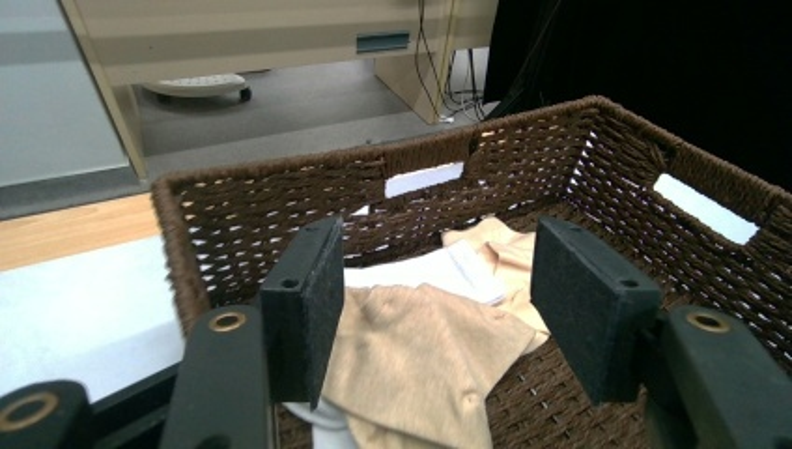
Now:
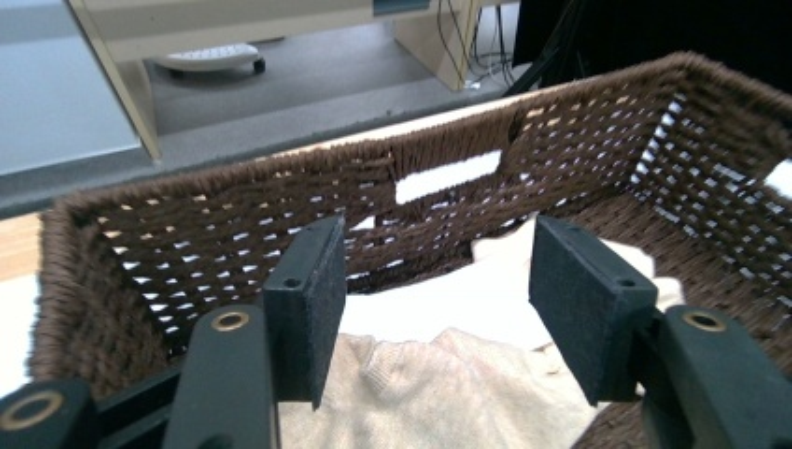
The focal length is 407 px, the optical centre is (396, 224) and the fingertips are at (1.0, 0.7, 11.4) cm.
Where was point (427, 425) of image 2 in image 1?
[408, 339]
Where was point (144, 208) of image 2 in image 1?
[213, 185]
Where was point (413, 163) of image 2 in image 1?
[399, 166]
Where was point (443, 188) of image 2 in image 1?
[420, 187]
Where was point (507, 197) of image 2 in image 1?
[468, 197]
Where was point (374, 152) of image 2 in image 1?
[371, 156]
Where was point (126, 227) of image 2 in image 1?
[197, 199]
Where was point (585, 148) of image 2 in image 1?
[527, 163]
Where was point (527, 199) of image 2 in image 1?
[484, 200]
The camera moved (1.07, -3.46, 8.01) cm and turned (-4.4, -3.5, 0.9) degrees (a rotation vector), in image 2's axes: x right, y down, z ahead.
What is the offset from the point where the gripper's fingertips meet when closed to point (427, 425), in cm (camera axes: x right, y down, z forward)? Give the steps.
Same point in image 1: (408, 339)
Lens distortion: small
Corrected for the turn = (408, 339) rotated by (4.4, 3.5, -0.9) degrees = (434, 306)
Parallax in y = 306 - 425 = -119 px
Pixels from centre = 306 - 224 = 82 px
Depth = (focal length × move down - pixels from centre × move ahead) / parallax = (407 × (-3.46) - 82 × 8.01) / (-119) = (-1408.22 - 656.82) / (-119) = -2065.04 / (-119) = 17.4 cm
Right of the camera = (x - centre x) × depth / focal length = (427 - 396) × 17.4 / 407 = 1.3 cm
Down from the camera = (y - centre y) × depth / focal length = (425 - 224) × 17.4 / 407 = 8.6 cm
Offset = (right, down, depth) - fingertips = (1.3, 8.6, 17.4) - (1.0, 0.7, 11.4) = (0.3, 7.9, 6.0) cm
Would closing now pinch that exact spot? no
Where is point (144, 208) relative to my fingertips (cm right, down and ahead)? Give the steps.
Same point in image 1: (213, 185)
Lens distortion: small
Corrected for the turn = (213, 185) rotated by (4.4, 3.5, -0.9) degrees = (240, 157)
Parallax in x = 240 - 144 = 96 px
Pixels from centre = 240 - 396 = -156 px
Depth = (focal length × move right - pixels from centre × move ahead) / parallax = (407 × 1.07 - (-156) × 8.01) / 96 = (435.49 - (-1249.56)) / 96 = 1685.05 / 96 = 17.6 cm
Right of the camera = (x - centre x) × depth / focal length = (144 - 396) × 17.6 / 407 = -10.9 cm
Down from the camera = (y - centre y) × depth / focal length = (208 - 224) × 17.6 / 407 = -0.7 cm
Offset = (right, down, depth) - fingertips = (-10.9, -0.7, 17.6) - (1.0, 0.7, 11.4) = (-11.9, -1.4, 6.2) cm
Would closing now pinch that exact spot? no
